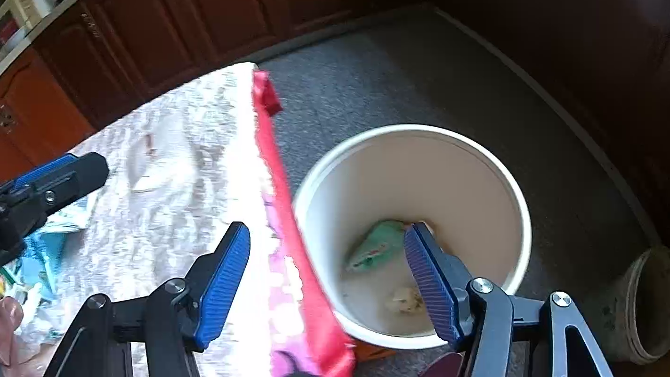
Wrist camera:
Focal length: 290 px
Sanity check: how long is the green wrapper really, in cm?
approx. 13cm
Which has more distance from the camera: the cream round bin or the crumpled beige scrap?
the crumpled beige scrap
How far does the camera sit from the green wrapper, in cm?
approx. 49cm
